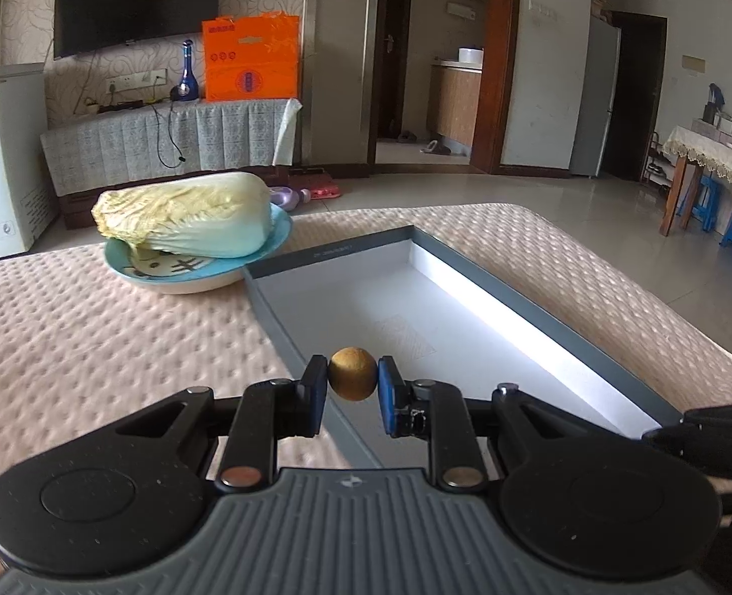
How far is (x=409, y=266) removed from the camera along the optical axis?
0.383 meters

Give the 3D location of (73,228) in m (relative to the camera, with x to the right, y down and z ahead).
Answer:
(-1.420, -0.318, 1.397)

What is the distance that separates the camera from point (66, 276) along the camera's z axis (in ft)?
1.055

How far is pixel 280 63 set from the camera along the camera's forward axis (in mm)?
1328

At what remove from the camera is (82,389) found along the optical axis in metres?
0.213

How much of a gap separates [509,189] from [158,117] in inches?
84.59

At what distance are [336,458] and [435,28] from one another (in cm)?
373.0

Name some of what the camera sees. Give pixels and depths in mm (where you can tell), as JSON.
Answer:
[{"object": "small brown round fruit", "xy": [353, 380], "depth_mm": 142}, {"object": "napa cabbage", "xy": [188, 221], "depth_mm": 322}, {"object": "blue plate", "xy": [281, 228], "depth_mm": 381}, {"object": "long grey tray", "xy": [545, 309]}, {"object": "quilted pink cloth", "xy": [78, 344], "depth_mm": 247}]

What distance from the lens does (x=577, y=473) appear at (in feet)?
0.183

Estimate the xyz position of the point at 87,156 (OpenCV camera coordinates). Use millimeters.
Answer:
(-1245, -614, 1249)

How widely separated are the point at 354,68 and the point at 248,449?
2.163m

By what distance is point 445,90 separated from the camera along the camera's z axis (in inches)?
115.94

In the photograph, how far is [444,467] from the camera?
64 millimetres

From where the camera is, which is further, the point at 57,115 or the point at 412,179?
the point at 412,179

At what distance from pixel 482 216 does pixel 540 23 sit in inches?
99.04

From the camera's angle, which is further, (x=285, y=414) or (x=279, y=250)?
(x=279, y=250)

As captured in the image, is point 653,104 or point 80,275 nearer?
point 80,275

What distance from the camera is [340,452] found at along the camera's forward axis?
0.208m
